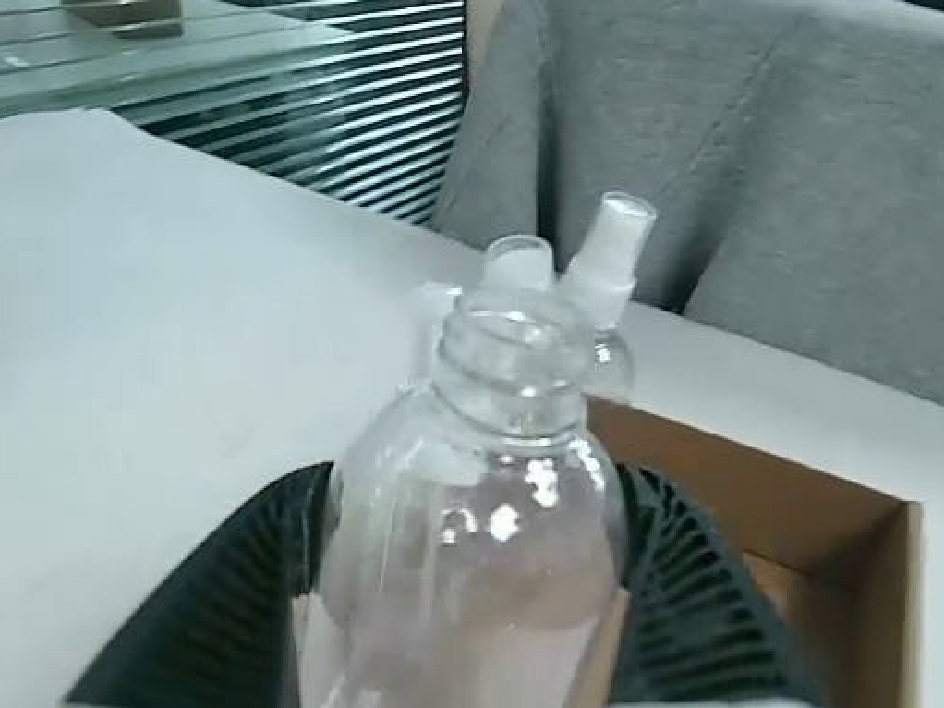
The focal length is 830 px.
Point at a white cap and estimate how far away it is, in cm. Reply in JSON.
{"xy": [599, 281], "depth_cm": 27.3}
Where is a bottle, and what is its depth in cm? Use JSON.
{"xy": [475, 538], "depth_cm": 11.1}
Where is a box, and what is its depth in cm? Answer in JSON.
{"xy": [828, 544], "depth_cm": 32.8}
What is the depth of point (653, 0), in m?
0.43
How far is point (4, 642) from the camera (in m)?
0.28
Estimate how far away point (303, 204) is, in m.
0.62
